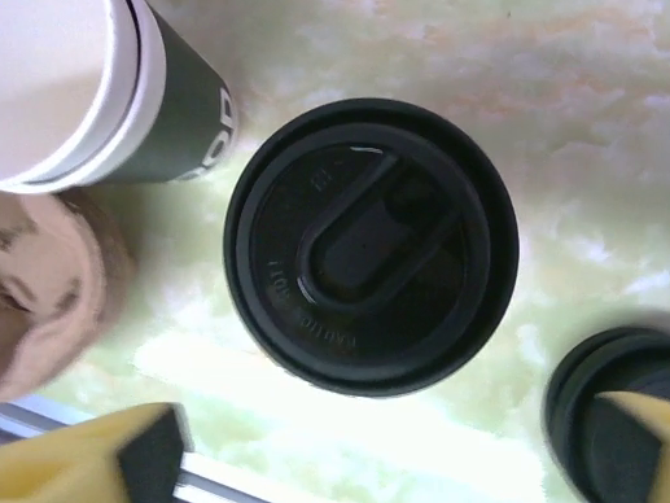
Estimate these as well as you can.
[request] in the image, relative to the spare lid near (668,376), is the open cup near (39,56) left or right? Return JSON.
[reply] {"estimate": "left"}
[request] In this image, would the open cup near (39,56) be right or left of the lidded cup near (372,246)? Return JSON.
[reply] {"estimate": "left"}
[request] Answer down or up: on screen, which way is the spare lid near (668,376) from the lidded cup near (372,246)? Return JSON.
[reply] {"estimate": "down"}
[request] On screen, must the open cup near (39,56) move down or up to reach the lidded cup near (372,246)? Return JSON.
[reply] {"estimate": "down"}
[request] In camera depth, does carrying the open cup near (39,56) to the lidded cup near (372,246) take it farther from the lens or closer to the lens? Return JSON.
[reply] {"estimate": "closer"}
